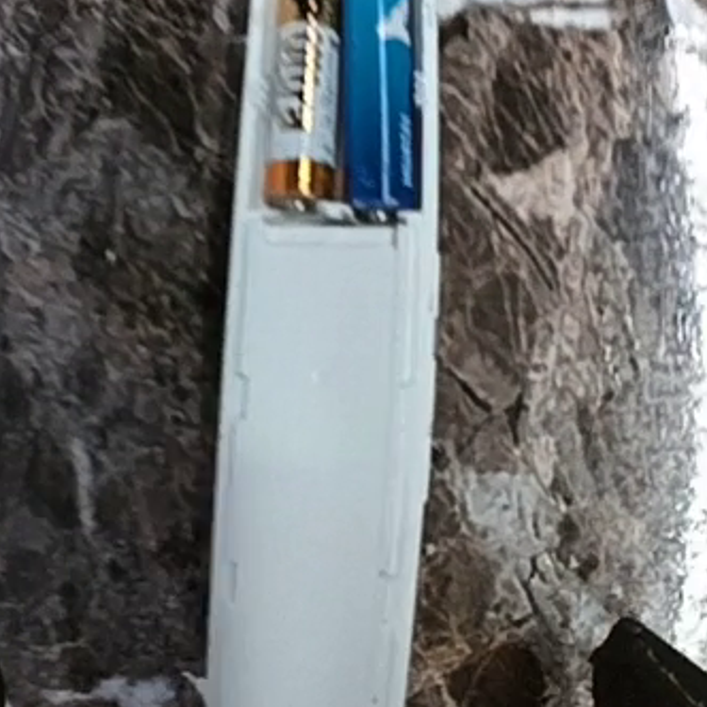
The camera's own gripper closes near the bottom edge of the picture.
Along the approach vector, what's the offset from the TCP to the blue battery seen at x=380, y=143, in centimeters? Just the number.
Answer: 3.8
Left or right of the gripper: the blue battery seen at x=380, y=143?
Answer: right
